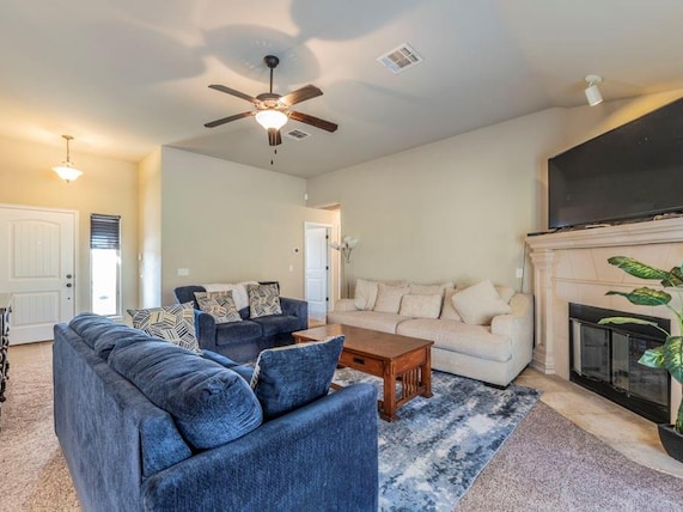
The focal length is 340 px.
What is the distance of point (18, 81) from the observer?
304cm

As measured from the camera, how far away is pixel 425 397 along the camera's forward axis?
2999 mm

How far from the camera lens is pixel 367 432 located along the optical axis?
1409 millimetres

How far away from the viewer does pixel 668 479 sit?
1.99 meters

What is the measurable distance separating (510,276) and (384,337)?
202 centimetres

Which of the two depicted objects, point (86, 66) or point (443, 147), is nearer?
point (86, 66)

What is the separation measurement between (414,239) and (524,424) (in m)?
3.03

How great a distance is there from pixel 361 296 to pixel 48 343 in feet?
15.2

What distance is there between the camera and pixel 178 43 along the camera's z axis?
2.54m

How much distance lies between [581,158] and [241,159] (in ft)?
15.1

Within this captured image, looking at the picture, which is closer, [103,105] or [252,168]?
[103,105]

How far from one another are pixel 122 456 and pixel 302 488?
56 centimetres

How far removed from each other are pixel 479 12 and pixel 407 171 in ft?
9.78

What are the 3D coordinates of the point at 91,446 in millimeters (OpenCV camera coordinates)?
(-972, 741, 1273)

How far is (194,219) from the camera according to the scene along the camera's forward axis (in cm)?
514

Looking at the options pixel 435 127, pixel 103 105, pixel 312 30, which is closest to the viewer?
pixel 312 30

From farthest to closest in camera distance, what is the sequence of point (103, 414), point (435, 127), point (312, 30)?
point (435, 127)
point (312, 30)
point (103, 414)

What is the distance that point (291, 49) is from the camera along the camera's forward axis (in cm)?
267

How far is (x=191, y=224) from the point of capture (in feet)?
16.8

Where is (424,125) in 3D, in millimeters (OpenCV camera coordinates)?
(1023, -1633, 4278)

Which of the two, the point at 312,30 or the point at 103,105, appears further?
the point at 103,105

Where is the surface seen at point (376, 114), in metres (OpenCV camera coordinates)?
(0.39, -1.63, 3.93)

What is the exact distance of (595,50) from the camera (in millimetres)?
2715
